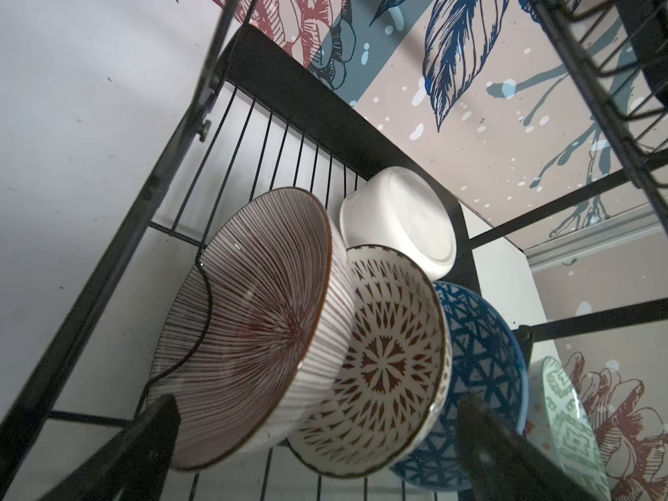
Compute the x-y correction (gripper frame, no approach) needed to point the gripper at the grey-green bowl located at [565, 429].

It's 24.3 centimeters right and 18.5 centimeters down in the gripper's frame.

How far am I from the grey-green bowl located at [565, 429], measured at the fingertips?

32.4 centimeters, roughly.

